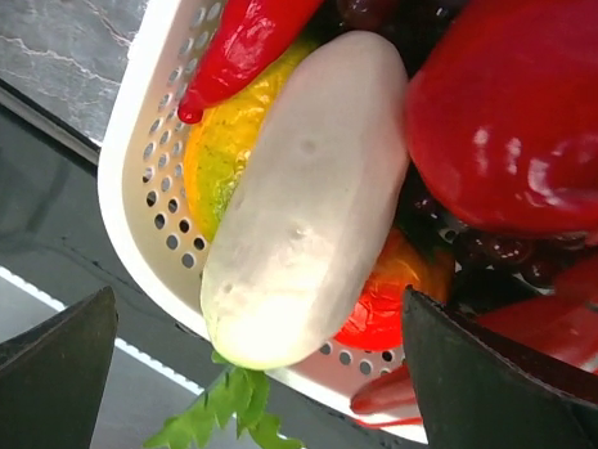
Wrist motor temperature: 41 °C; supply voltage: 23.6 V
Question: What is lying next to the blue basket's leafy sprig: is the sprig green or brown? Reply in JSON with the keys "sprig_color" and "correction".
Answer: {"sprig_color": "green", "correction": "The basket is white, not blue."}

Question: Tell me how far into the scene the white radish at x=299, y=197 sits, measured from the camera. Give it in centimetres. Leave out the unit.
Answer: 15.7

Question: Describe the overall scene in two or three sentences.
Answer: A white perforated basket holds a collection of fruit and vegetable shapes, including a long pale one in the middle and several shiny red ones around it. Yellow and orange-red items sit beneath the pale one, and a green leafy piece sticks out at the basket's edge. Two dark gripper fingers reach in from the lower corners, over a grey surface.

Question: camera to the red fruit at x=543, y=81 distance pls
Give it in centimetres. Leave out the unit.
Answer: 11.7

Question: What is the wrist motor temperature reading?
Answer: 41 °C

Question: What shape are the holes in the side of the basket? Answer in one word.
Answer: Round

